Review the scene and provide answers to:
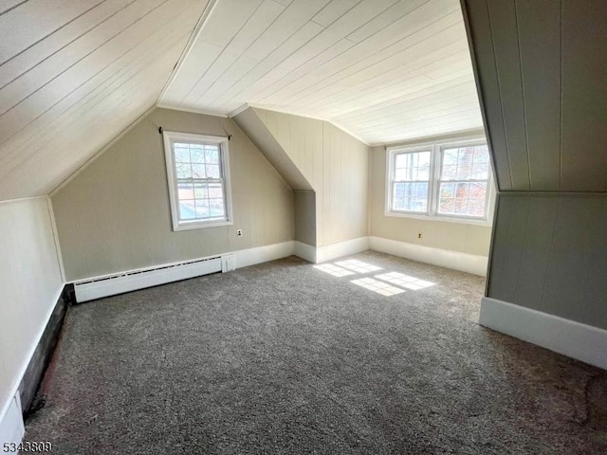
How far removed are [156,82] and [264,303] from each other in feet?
7.76

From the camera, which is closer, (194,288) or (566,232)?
(566,232)

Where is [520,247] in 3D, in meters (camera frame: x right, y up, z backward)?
(1.81, -0.17, -2.17)

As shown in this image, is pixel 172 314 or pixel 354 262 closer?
pixel 172 314

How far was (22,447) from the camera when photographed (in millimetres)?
1345

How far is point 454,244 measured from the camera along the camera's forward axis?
393cm

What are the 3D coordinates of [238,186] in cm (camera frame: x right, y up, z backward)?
(-100, 64, -401)

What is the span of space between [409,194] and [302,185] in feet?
6.10

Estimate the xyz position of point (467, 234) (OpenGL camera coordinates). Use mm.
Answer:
(2377, -103, -3781)

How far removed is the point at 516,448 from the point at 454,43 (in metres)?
2.44

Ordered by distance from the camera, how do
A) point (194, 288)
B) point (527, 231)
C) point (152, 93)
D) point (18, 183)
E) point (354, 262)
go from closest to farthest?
point (18, 183) < point (527, 231) < point (152, 93) < point (194, 288) < point (354, 262)

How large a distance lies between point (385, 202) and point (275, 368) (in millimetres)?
3668

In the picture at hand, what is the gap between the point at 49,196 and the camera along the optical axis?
2770 millimetres

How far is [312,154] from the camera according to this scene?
3998 millimetres

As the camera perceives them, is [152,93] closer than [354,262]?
Yes

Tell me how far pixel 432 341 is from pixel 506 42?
208 cm

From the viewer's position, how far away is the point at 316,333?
91.7 inches

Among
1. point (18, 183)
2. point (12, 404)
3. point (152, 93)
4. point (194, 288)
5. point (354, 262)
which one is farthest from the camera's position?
point (354, 262)

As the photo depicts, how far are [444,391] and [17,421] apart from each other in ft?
7.93

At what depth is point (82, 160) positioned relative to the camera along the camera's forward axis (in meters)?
2.70

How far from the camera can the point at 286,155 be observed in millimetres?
3775

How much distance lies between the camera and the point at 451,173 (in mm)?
3898

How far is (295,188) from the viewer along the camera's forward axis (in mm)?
4512
